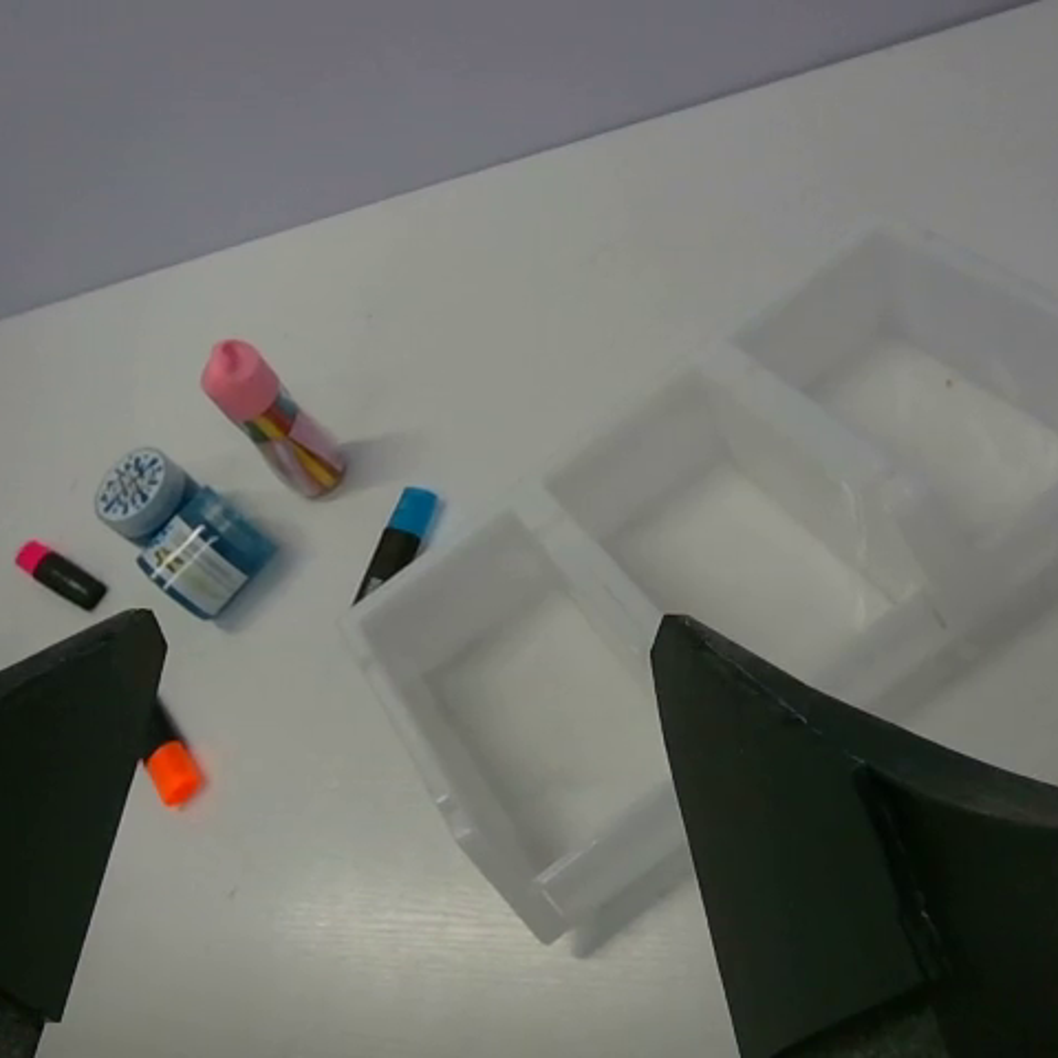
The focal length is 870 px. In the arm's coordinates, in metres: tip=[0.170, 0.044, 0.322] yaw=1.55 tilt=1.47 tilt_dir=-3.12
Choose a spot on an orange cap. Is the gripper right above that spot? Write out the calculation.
Orange cap: pixel (175, 770)
Where the gripper would land: (718, 921)
Gap right in the image ≈ -0.307 m
Gap up in the image ≈ 0.103 m
Image right, in the arm's axes = (cos(yaw), sin(yaw)) = (cos(1.55), sin(1.55)) = (0.021, 1.000)
Image up, in the arm's axes = (-sin(yaw), cos(yaw)) = (-1.000, 0.021)
Move = gap right × image right + gap up × image up = -0.307 × (0.021, 1.000) + 0.103 × (-1.000, 0.021) = (-0.109, -0.305) m
Target = tip + move = (0.170, 0.044) + (-0.109, -0.305) = (0.061, -0.261) m
Distance to move = √((-0.109)² + (-0.305)²) = 0.324 m
Lined up (within 0.02 m)? 0.324 ≥ 0.02, so no
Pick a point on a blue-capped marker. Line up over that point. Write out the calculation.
Blue-capped marker: pixel (395, 538)
Where the gripper would land: (718, 921)
Gap right in the image ≈ -0.158 m
Gap up in the image ≈ 0.231 m
Image right, in the arm's axes = (cos(yaw), sin(yaw)) = (cos(1.55), sin(1.55)) = (0.021, 1.000)
Image up, in the arm's axes = (-sin(yaw), cos(yaw)) = (-1.000, 0.021)
Move = gap right × image right + gap up × image up = -0.158 × (0.021, 1.000) + 0.231 × (-1.000, 0.021) = (-0.234, -0.153) m
Target = tip + move = (0.170, 0.044) + (-0.234, -0.153) = (-0.064, -0.109) m
Distance to move = √((-0.234)² + (-0.153)²) = 0.280 m
Lined up before moving (within 0.02 m)? 0.280 ≥ 0.02, so no
